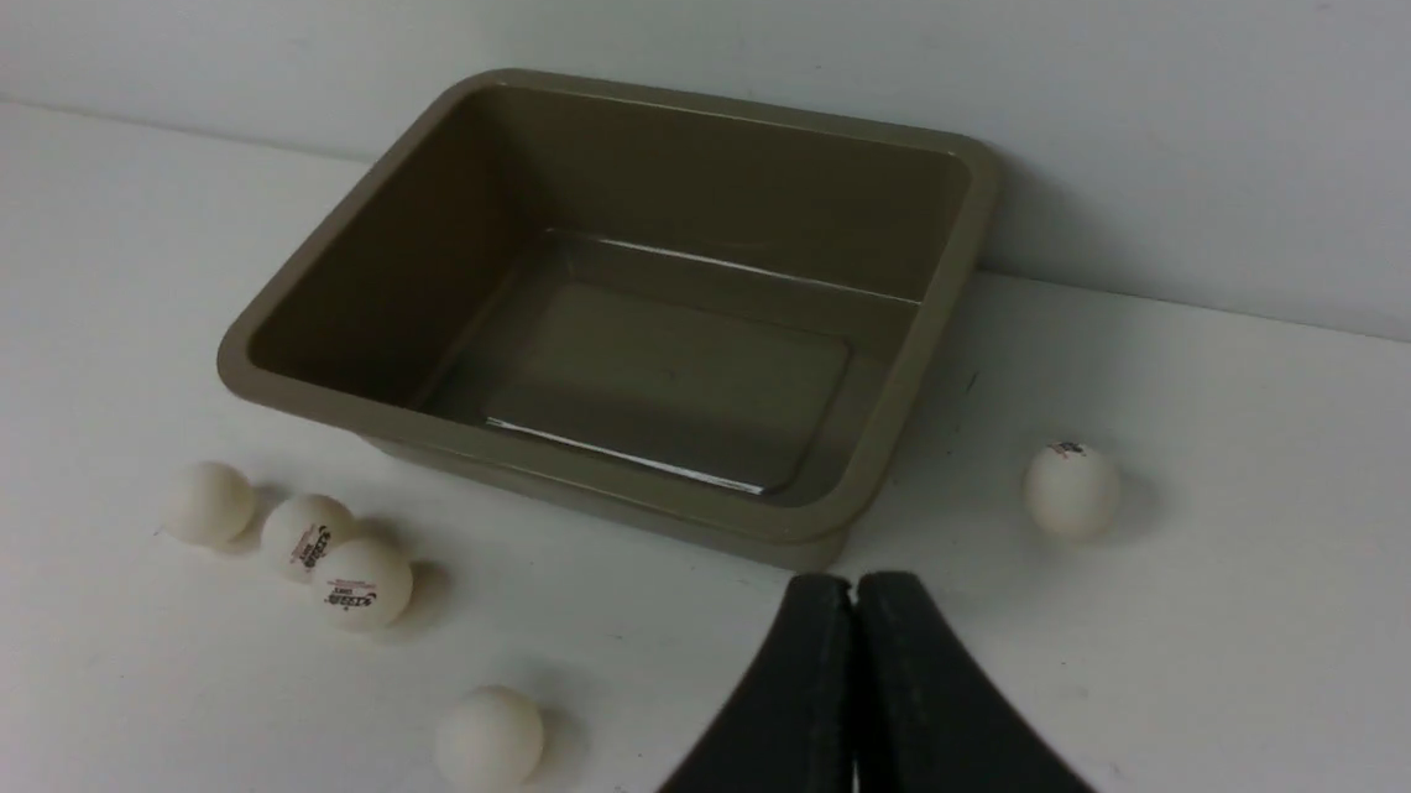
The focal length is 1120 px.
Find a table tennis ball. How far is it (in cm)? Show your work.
Pixel: (491, 726)
Endpoints: (437, 739), (543, 739)
Apparent size = 543 - 437 = 106 px
True size ≈ 3.9 cm
Distance from the camera = focal length · true size / apparent size = 1120 · 3.9 / 106 = 41.2 cm
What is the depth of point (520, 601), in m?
0.50
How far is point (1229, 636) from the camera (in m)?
0.45
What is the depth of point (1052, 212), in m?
0.55
